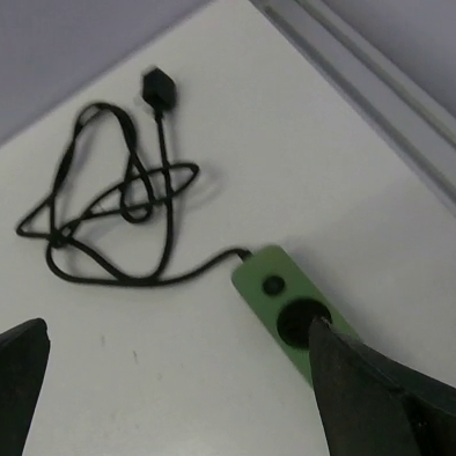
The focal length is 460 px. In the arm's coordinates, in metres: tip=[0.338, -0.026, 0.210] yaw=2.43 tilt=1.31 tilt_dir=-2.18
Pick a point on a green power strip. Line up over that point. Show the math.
Green power strip: at (269, 280)
Where the gripper would land: (292, 410)
Offset right in the picture: about -0.003 m
Offset up in the picture: about 0.087 m
Picture right, in the arm's axes = (cos(yaw), sin(yaw)) = (cos(2.43), sin(2.43)) = (-0.757, 0.653)
Picture up, in the arm's axes = (-sin(yaw), cos(yaw)) = (-0.653, -0.757)
Move = offset right * picture right + offset up * picture up = -0.003 * (-0.757, 0.653) + 0.087 * (-0.653, -0.757) = (-0.055, -0.068) m
New position = tip + move = (0.338, -0.026) + (-0.055, -0.068) = (0.283, -0.094) m
Distance to move = sqrt((-0.055)^2 + (-0.068)^2) = 0.087 m
Lined up already (within 0.02 m)? 0.087 >= 0.02, so no
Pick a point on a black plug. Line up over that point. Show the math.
Black plug: at (157, 87)
Where the gripper would land: (292, 410)
Offset right in the picture: about -0.097 m
Offset up in the picture: about 0.305 m
Picture right, in the arm's axes = (cos(yaw), sin(yaw)) = (cos(2.43), sin(2.43)) = (-0.757, 0.653)
Picture up, in the arm's axes = (-sin(yaw), cos(yaw)) = (-0.653, -0.757)
Move = offset right * picture right + offset up * picture up = -0.097 * (-0.757, 0.653) + 0.305 * (-0.653, -0.757) = (-0.126, -0.294) m
New position = tip + move = (0.338, -0.026) + (-0.126, -0.294) = (0.212, -0.320) m
Distance to move = sqrt((-0.126)^2 + (-0.294)^2) = 0.320 m
Lined up already (within 0.02 m)? 0.320 >= 0.02, so no
